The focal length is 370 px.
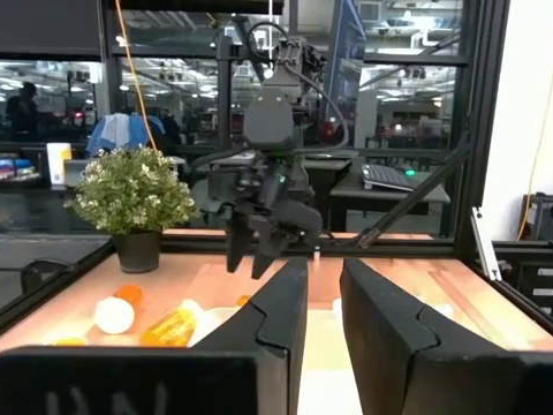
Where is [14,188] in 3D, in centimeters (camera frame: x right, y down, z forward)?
(-123.4, -8.9, 179.3)

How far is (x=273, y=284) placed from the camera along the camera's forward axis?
3.40 inches

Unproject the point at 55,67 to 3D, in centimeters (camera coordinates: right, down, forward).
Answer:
(-180.8, -114.8, 311.8)

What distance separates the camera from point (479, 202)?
744mm

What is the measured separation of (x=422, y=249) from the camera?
78.8cm

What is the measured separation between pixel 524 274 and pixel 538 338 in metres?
0.337

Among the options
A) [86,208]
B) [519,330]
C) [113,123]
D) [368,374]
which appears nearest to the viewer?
[368,374]

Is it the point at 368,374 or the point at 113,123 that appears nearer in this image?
the point at 368,374

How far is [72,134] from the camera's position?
3.228 meters

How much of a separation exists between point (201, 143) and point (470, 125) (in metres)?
2.743

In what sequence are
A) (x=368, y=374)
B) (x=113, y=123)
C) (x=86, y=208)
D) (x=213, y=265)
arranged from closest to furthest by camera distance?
(x=368, y=374) < (x=86, y=208) < (x=213, y=265) < (x=113, y=123)

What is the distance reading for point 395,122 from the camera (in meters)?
3.241

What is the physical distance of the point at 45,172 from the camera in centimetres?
193.9

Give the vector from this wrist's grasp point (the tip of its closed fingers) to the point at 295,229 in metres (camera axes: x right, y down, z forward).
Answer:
(0.010, 0.009, 0.373)

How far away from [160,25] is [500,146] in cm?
300.0

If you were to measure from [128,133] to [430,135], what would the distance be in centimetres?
247.0

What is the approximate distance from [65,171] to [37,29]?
174.7cm

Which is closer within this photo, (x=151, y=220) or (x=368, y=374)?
(x=368, y=374)

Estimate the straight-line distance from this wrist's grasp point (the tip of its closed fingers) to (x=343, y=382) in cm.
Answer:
33.7

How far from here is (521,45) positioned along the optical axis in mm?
2904

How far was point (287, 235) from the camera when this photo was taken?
1.594 feet

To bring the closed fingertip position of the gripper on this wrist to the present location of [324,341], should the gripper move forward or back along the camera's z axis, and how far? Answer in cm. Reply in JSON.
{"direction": "forward", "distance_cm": 30.2}

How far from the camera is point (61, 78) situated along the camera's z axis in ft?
10.302

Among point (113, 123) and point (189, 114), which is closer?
point (113, 123)

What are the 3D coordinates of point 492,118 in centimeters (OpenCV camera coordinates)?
(42.2, -17.5, 70.9)

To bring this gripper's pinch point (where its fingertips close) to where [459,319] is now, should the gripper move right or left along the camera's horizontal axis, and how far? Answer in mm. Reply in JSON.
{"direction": "right", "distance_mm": 251}

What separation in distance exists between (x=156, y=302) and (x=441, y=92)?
3259 mm
